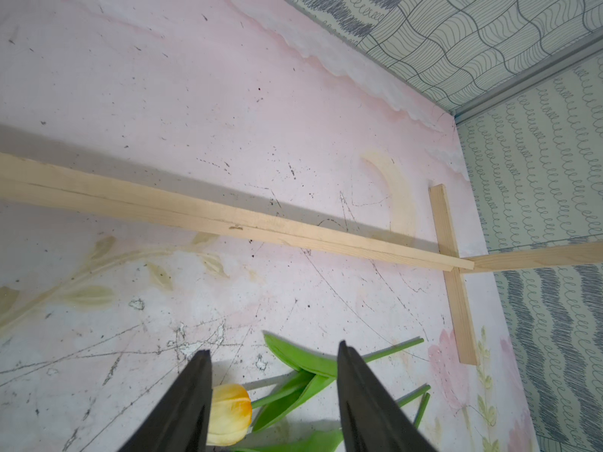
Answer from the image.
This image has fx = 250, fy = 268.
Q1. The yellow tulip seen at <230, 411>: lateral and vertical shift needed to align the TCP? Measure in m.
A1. 0.030 m left, 0.096 m down

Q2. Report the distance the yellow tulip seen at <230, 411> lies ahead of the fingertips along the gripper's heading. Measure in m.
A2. 0.035 m

